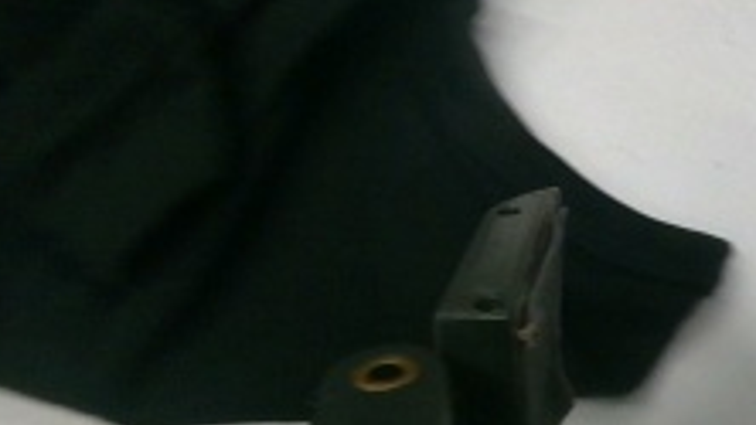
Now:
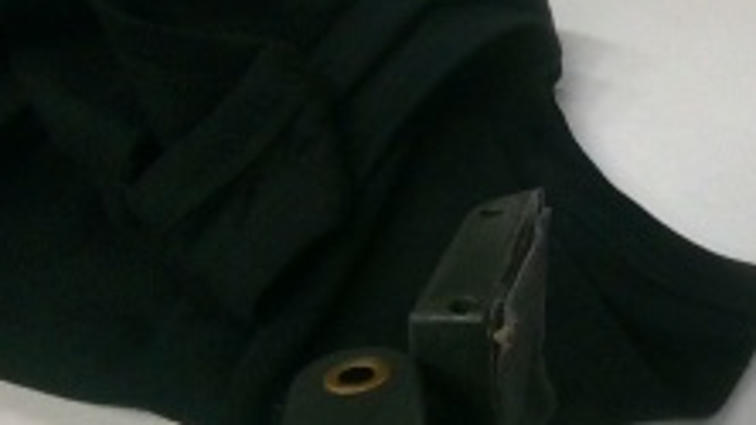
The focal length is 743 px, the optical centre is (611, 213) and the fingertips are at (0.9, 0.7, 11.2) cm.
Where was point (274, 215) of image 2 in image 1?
[144, 164]
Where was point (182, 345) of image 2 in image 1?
[34, 311]
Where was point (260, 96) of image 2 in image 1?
[127, 25]
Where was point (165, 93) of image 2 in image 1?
[6, 16]
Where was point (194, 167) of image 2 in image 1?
[46, 106]
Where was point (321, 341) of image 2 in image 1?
[207, 308]
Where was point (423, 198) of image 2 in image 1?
[323, 145]
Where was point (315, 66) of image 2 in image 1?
out of view
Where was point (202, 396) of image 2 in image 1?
[62, 368]
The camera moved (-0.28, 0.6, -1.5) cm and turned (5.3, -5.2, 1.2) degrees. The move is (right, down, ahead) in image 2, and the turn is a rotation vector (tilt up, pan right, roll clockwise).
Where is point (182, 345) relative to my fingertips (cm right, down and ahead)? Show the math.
Same point in image 1: (34, 311)
Lens distortion: small
Corrected for the turn = (34, 311) rotated by (-5.3, 5.2, -1.2) degrees = (130, 384)
Shift in x = 130 - 182 = -52 px
Pixels from centre = 130 - 611 = -481 px
Depth = (focal length × move right - pixels from centre × move ahead) / shift = (743 × (-0.28) - (-481) × (-1.5)) / (-52) = (-208.04 - 721.5) / (-52) = -929.54 / (-52) = 17.9 cm
Right of the camera = (x - centre x) × depth / focal length = (182 - 611) × 17.9 / 743 = -10.3 cm
Down from the camera = (y - centre y) × depth / focal length = (345 - 213) × 17.9 / 743 = 3.2 cm
Offset = (right, down, depth) - fingertips = (-10.3, 3.2, 17.9) - (0.9, 0.7, 11.2) = (-11.2, 2.5, 6.7) cm
If I closed now, would that point be between the fingertips? no
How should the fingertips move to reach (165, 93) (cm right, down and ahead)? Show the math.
Same point in image 1: (6, 16)
Lens distortion: small
Corrected for the turn = (6, 16) rotated by (-5.3, 5.2, -1.2) degrees = (117, 109)
Shift in x = 117 - 165 = -48 px
Pixels from centre = 117 - 611 = -494 px
Depth = (focal length × move right - pixels from centre × move ahead) / shift = (743 × (-0.28) - (-494) × (-1.5)) / (-48) = (-208.04 - 741) / (-48) = -949.04 / (-48) = 19.8 cm
Right of the camera = (x - centre x) × depth / focal length = (165 - 611) × 19.8 / 743 = -11.9 cm
Down from the camera = (y - centre y) × depth / focal length = (93 - 213) × 19.8 / 743 = -3.2 cm
Offset = (right, down, depth) - fingertips = (-11.9, -3.2, 19.8) - (0.9, 0.7, 11.2) = (-12.8, -3.9, 8.6) cm
If I closed now, would that point be between the fingertips? no
